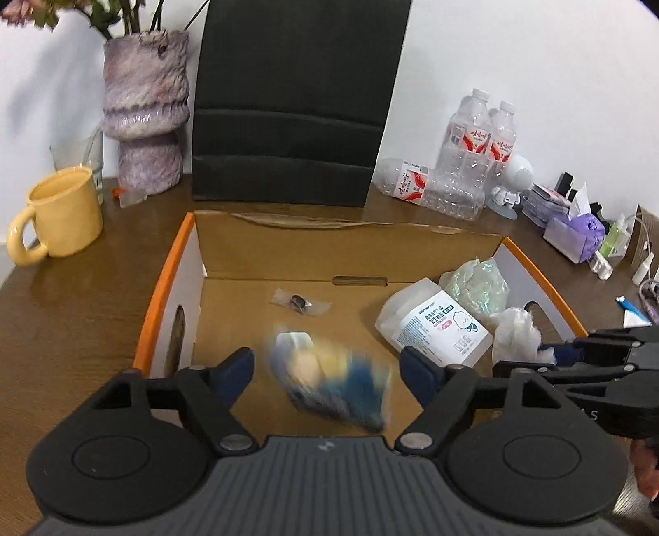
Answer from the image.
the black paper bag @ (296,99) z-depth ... 343 millimetres
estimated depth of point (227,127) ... 346 millimetres
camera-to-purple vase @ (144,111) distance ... 304 millimetres
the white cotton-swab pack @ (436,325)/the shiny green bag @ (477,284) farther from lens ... the shiny green bag
